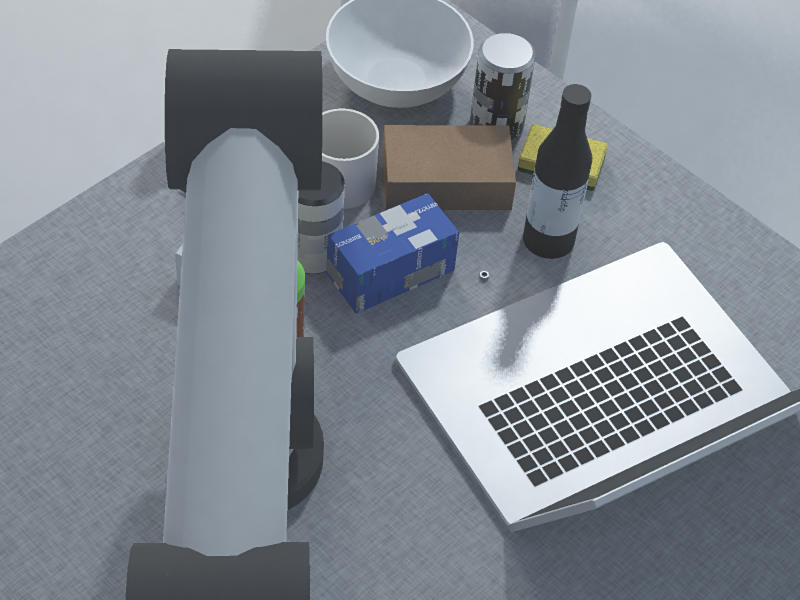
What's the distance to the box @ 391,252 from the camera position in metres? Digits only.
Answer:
1.79
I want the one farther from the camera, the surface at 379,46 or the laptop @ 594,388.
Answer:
surface at 379,46
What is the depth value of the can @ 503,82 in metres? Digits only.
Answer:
1.92
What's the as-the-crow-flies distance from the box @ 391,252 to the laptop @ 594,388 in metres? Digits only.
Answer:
0.26
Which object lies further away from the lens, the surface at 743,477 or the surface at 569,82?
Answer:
surface at 569,82
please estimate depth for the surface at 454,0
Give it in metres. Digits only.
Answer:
3.14
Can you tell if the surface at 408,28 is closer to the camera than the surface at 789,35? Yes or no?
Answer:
Yes.
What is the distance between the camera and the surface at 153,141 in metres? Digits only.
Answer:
2.87
